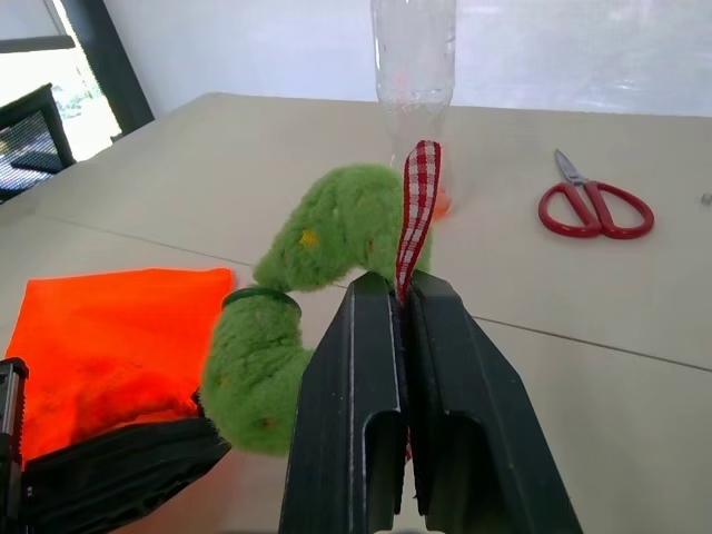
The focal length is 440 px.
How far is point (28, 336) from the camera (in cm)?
34.2
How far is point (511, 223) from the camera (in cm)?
39.1
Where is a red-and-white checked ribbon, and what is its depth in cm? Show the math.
Location: (421, 172)
Opposite edges: (413, 270), (424, 140)
Apparent size = sqrt((424 - 413)^2 + (270 - 140)^2) = 130 px
Real size ≈ 3.2 cm
Depth = focal length * real size / apparent size = 440 * 3.2 / 130 = 10.8 cm
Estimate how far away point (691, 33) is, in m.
0.61
